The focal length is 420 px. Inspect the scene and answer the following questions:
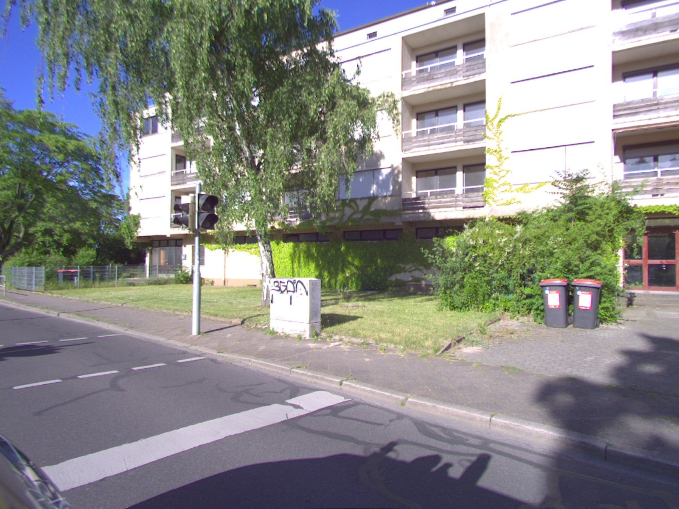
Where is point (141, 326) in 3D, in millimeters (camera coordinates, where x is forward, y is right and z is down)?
(10918, -4978, 1757)

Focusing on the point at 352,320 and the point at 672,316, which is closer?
the point at 352,320

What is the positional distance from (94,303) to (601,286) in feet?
56.8

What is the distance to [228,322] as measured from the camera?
10842 mm

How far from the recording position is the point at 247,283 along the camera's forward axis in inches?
1035

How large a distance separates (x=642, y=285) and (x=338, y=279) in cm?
1517

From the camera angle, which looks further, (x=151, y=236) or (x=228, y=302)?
(x=151, y=236)

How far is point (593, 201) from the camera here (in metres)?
10.3

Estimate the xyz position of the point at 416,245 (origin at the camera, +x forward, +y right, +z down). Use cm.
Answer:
(2028, 376, -41)

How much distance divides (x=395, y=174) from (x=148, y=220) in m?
18.8

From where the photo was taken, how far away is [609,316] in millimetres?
9374

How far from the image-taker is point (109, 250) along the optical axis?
204ft

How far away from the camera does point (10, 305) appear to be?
1742 cm

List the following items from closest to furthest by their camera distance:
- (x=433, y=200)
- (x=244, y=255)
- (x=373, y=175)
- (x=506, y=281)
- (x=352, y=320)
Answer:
(x=352, y=320) → (x=506, y=281) → (x=433, y=200) → (x=373, y=175) → (x=244, y=255)

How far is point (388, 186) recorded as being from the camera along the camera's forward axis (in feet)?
65.1

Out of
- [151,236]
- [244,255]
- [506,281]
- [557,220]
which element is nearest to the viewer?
[506,281]

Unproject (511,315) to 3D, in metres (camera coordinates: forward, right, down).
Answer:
(10.67, 4.42, 1.52)

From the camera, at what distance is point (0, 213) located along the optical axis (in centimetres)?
3015

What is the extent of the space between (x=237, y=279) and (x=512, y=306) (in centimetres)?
1934

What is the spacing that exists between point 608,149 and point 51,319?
766 inches

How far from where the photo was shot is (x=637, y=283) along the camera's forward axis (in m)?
8.91

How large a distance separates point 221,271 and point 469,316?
20.2 m
